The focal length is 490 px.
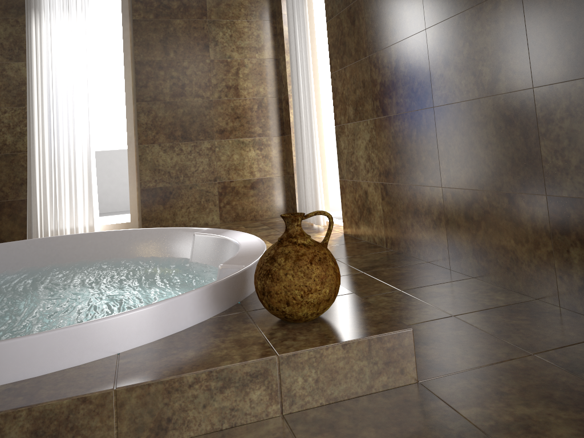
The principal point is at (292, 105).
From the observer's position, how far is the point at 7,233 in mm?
3735

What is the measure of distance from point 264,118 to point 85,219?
65.9 inches

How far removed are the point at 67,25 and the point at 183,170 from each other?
1.51m

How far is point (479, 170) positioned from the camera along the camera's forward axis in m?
1.93

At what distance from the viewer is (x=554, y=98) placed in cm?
157

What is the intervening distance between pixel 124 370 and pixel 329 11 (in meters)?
2.65

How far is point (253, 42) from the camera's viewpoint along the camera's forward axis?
4.48 meters

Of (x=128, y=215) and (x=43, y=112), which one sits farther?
(x=128, y=215)

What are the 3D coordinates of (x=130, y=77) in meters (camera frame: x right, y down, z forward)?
(-1.38, -0.24, 4.23)

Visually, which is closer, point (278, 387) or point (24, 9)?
point (278, 387)

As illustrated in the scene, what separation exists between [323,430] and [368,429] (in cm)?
9

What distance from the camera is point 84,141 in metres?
3.96

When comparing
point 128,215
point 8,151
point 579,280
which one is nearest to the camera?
point 579,280

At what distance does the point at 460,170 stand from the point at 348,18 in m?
1.33

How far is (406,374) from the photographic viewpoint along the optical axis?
115cm

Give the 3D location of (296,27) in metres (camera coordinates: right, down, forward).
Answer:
(0.04, -0.62, 3.90)

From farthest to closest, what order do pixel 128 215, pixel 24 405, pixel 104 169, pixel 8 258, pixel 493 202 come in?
pixel 104 169 > pixel 128 215 > pixel 8 258 > pixel 493 202 > pixel 24 405

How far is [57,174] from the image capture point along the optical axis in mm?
3840

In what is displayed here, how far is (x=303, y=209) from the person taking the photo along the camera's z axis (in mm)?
3839

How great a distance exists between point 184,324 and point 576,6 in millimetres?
1439

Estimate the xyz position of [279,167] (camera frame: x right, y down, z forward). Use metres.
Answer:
(-0.11, 0.56, 4.42)

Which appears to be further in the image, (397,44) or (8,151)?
(8,151)

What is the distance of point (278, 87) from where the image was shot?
4.50 metres
